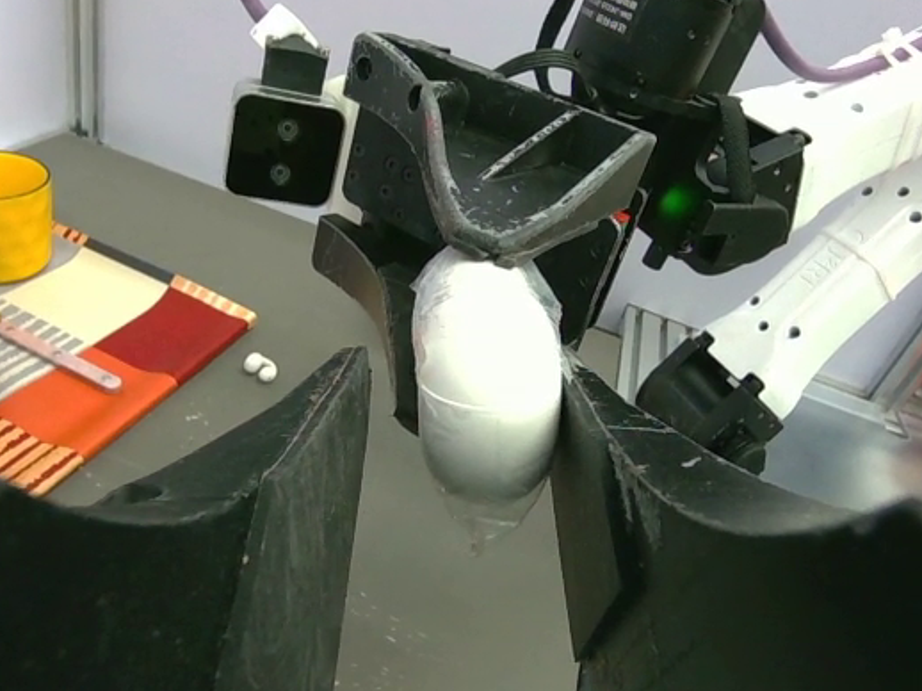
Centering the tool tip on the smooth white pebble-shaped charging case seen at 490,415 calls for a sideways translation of 6 mm to the right.
